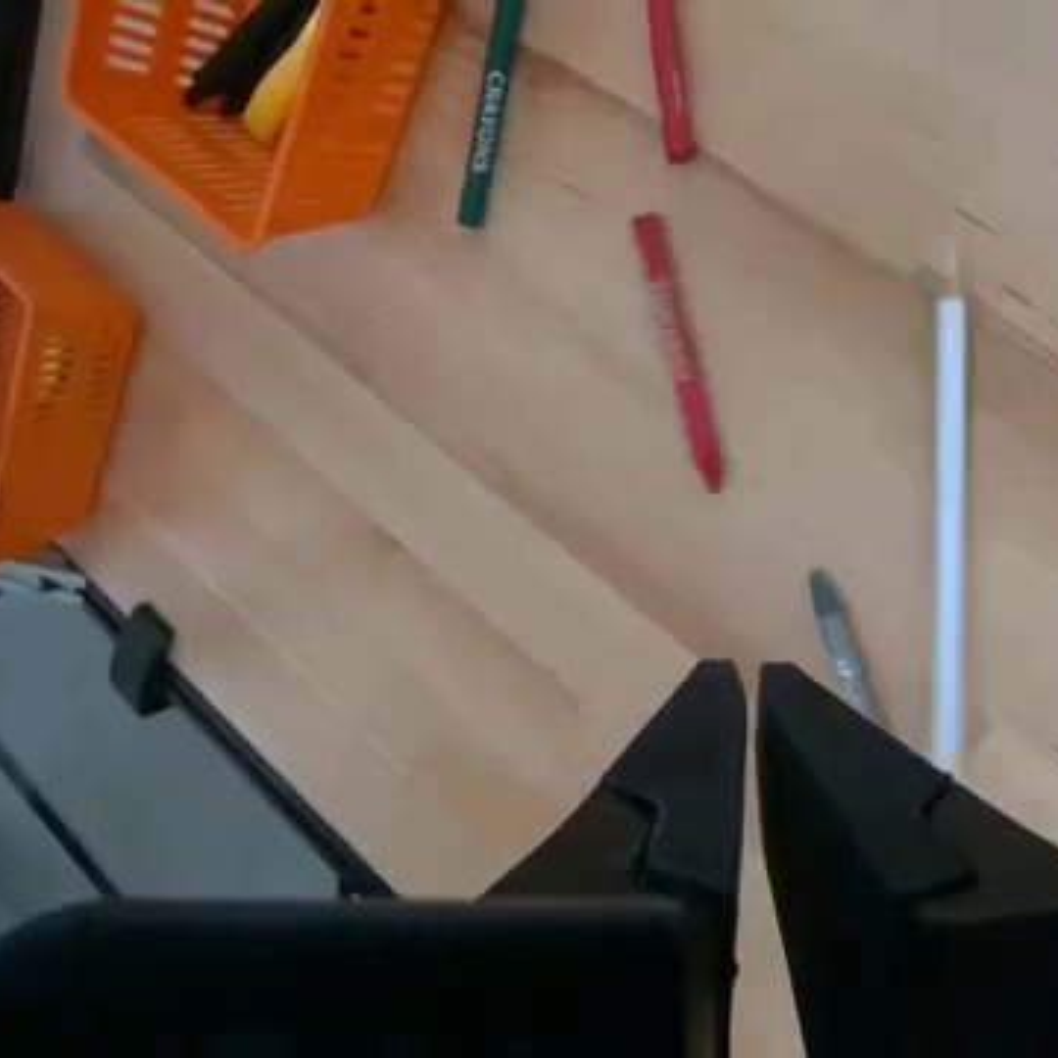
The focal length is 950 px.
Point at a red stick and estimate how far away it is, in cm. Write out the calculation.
Pixel: (650, 230)
Edge pixels: (644, 215), (718, 493)
Apparent span = sqrt((718 - 644)^2 + (493 - 215)^2) = 288 px
True span: about 9.0 cm
Depth = focal length * true span / apparent span = 950 * 9.0 / 288 = 29.7 cm
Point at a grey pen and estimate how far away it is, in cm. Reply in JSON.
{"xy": [827, 601], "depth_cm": 29.3}
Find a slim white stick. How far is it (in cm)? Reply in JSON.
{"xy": [950, 312], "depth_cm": 25.7}
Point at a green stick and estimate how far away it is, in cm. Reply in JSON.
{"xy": [501, 101], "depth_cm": 31.0}
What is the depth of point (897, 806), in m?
0.071
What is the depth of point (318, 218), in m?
0.323
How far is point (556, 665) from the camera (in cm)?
35.2
